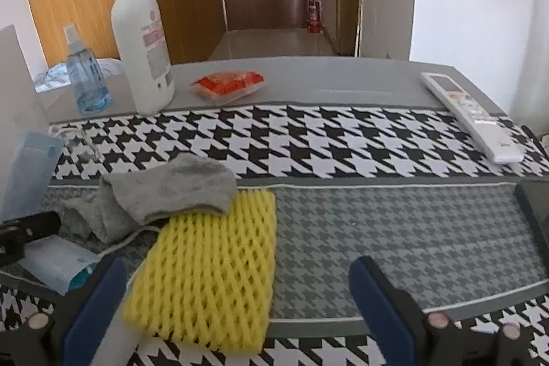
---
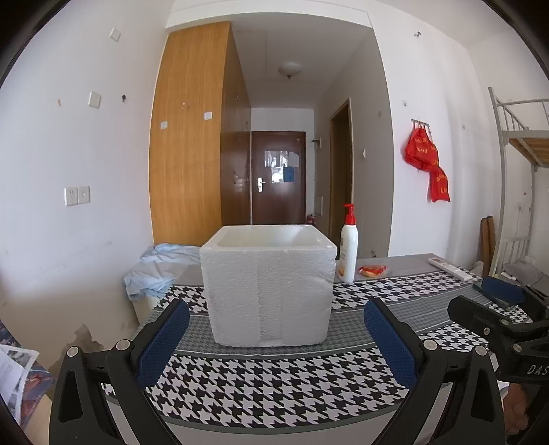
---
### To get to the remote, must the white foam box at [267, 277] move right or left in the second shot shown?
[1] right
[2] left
[1] right

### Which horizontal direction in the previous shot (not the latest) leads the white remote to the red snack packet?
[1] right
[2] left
[2] left

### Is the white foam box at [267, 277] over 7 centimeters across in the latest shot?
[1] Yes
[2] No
[1] Yes

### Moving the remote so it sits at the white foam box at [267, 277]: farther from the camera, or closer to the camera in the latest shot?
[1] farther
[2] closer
[2] closer

